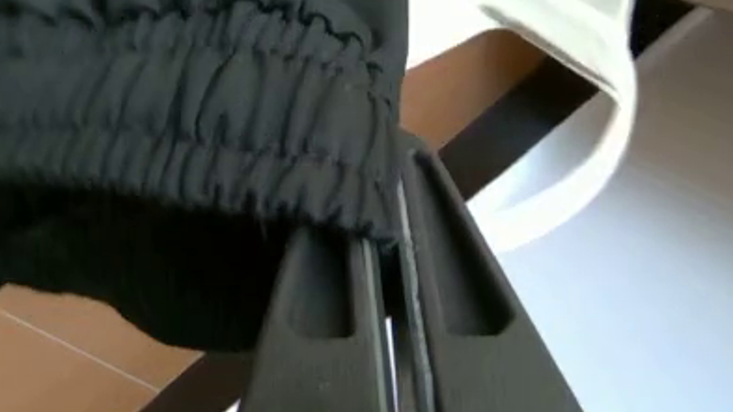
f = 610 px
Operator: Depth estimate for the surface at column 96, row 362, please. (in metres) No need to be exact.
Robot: approx. 0.67 m
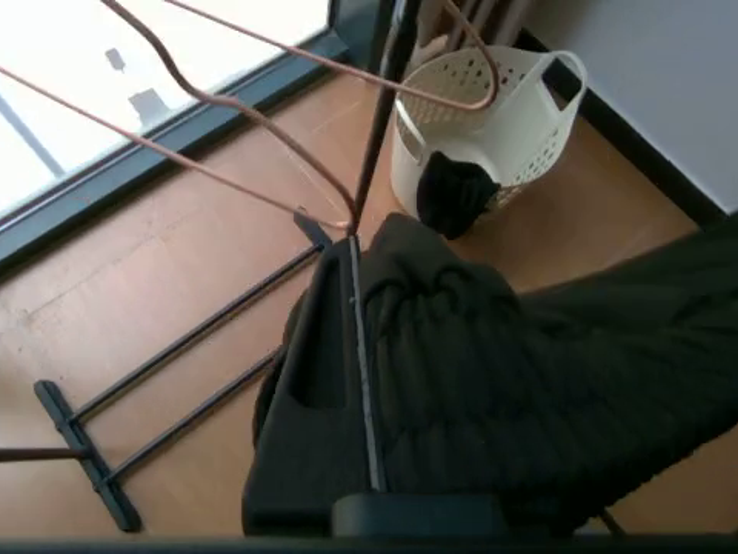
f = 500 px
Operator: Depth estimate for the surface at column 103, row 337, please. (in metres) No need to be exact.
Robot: approx. 1.18 m
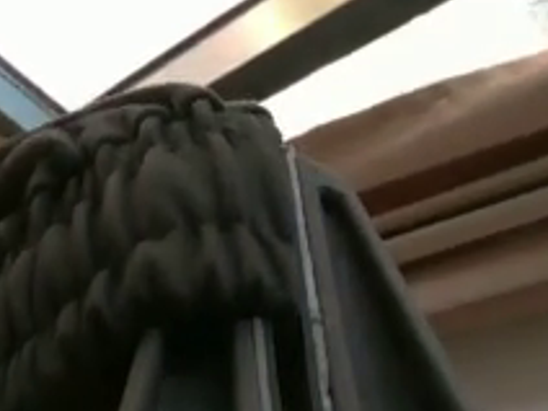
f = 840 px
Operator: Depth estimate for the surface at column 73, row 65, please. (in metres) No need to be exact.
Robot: approx. 1.52 m
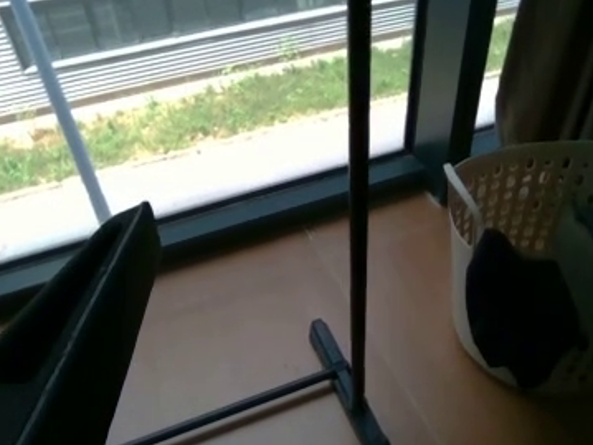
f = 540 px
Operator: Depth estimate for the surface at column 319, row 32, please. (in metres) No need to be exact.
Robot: approx. 1.28 m
